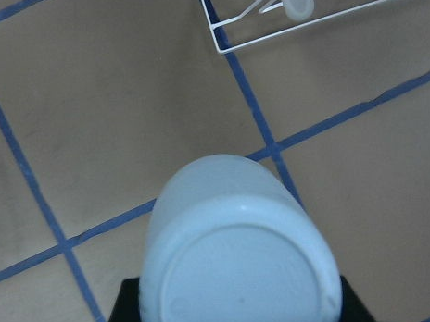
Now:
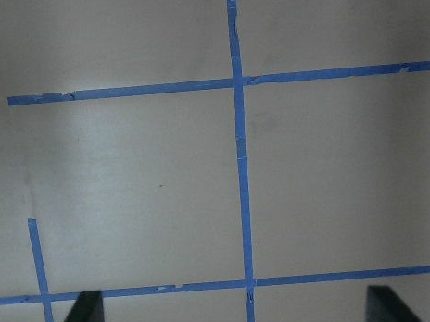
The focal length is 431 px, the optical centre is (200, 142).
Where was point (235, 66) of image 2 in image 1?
[57, 232]
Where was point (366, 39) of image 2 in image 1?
[171, 160]
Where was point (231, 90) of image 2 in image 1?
[61, 255]
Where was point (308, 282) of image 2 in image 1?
out of view
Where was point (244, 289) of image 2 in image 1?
out of view
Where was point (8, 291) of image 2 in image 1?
out of view
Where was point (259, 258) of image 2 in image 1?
out of view
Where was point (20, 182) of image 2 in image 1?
out of view
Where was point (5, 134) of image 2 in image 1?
out of view
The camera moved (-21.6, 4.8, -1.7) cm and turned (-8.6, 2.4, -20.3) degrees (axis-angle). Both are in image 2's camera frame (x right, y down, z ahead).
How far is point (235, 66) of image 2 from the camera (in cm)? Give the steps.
Match in image 1: (57, 232)
Lens distortion: small
Without the rotation = (57, 232) rotated by (8.6, -2.4, 20.3) degrees = (27, 110)
Parallax in x = 27 - 235 = -208 px
Pixels from centre = 27 - 200 = -173 px
Depth = (focal length × move right - pixels from centre × move ahead) / parallax = (431 × (-21.6) - (-173) × (-1.7)) / (-208) = (-9309.6 - 294.1) / (-208) = -9603.7 / (-208) = 46.2 cm
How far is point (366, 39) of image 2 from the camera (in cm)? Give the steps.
Match in image 1: (171, 160)
Lens distortion: small
Without the rotation = (171, 160) rotated by (8.6, -2.4, 20.3) degrees = (160, 82)
Parallax in x = 160 - 366 = -206 px
Pixels from centre = 160 - 200 = -40 px
Depth = (focal length × move right - pixels from centre × move ahead) / parallax = (431 × (-21.6) - (-40) × (-1.7)) / (-206) = (-9309.6 - 68) / (-206) = -9377.6 / (-206) = 45.5 cm
